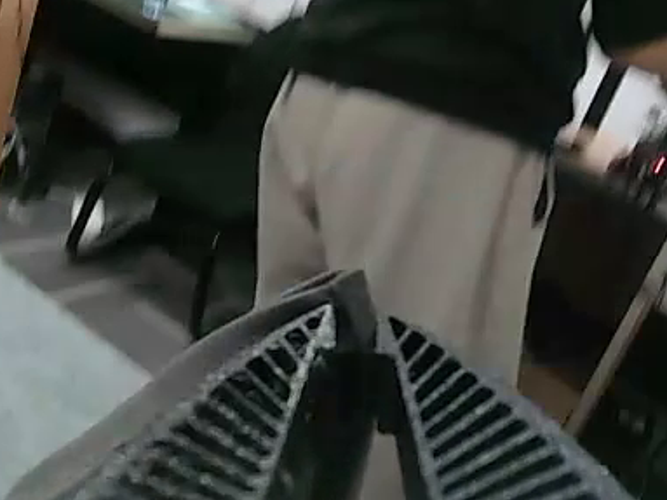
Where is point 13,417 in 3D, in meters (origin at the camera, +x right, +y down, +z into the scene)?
(-0.239, 0.124, 0.634)

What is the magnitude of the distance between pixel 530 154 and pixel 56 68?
1.724m

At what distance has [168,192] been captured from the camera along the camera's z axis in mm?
1747

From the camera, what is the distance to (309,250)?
82.6 cm

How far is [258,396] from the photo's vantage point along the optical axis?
107mm

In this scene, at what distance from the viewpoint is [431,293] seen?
756 millimetres

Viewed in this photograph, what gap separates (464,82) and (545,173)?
0.134 metres

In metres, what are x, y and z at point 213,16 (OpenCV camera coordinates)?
(-0.312, -0.607, 2.058)

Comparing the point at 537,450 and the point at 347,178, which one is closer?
the point at 537,450

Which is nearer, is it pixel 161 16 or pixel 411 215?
pixel 411 215

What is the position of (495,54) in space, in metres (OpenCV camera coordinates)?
(0.145, -0.175, 0.688)

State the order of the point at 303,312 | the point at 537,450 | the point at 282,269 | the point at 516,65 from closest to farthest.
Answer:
the point at 537,450
the point at 303,312
the point at 516,65
the point at 282,269

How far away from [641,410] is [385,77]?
0.997m

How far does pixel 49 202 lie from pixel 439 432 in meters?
2.285

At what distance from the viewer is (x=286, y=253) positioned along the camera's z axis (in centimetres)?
84.4

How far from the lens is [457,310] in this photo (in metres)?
0.755

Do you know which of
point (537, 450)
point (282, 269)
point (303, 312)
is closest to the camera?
point (537, 450)

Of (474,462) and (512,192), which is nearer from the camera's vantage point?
(474,462)

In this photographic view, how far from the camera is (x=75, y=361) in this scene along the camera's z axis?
0.705 metres

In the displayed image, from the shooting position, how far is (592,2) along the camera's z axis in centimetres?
72.7

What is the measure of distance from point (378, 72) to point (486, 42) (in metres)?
0.104

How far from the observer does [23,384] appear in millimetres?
667

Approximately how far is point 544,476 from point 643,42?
726mm
